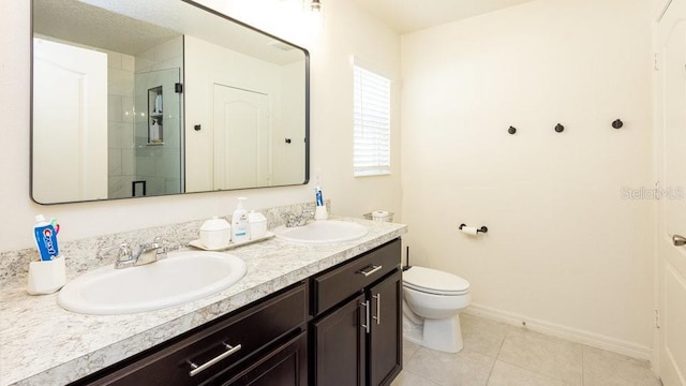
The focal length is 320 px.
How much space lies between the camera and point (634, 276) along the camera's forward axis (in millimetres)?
2033

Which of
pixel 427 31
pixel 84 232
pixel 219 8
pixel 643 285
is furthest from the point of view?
pixel 427 31

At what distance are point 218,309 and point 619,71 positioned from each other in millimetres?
2576

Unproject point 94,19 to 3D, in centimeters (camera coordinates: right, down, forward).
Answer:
(-82, -57, 108)

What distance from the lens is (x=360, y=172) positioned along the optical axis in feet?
7.79

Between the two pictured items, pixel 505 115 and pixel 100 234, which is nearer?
pixel 100 234

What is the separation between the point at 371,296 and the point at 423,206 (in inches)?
59.9

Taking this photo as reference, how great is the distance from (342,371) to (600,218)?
1958 mm

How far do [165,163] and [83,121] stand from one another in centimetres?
28

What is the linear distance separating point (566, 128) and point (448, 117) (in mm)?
811

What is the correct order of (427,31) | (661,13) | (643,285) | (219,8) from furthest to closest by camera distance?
1. (427,31)
2. (643,285)
3. (661,13)
4. (219,8)

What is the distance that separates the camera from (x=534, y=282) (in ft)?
7.75

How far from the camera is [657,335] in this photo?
6.13ft

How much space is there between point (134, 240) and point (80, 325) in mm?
515

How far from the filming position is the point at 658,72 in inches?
69.6

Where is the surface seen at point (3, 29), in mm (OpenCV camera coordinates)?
(-949, -457, 906)

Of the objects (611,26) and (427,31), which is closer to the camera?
(611,26)

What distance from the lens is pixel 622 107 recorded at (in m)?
2.01

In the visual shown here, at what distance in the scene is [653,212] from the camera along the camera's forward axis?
6.31 ft

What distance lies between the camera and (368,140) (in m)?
2.46

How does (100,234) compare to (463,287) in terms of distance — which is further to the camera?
(463,287)

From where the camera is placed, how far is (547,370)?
1919mm

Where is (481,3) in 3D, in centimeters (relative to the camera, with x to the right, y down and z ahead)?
(98, -134, 229)
